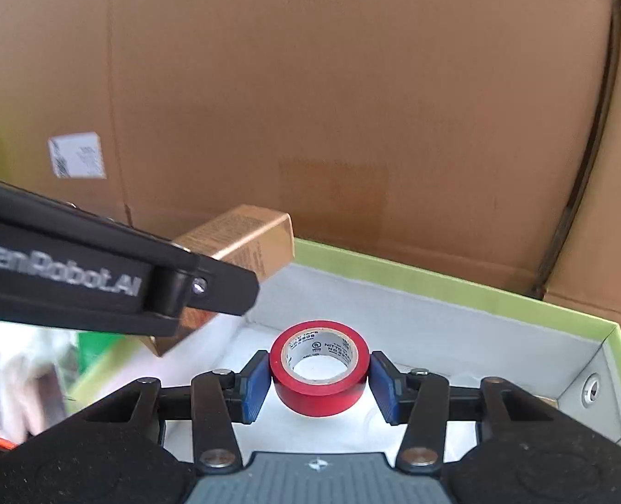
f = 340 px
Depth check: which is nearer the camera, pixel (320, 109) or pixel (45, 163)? Pixel (320, 109)
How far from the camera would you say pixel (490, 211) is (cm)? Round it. 20 centimetres
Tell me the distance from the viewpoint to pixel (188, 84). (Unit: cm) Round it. 20 centimetres
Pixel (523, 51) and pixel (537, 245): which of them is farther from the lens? Pixel (537, 245)
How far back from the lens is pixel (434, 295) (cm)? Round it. 20 centimetres
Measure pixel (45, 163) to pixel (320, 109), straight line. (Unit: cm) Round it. 29 centimetres
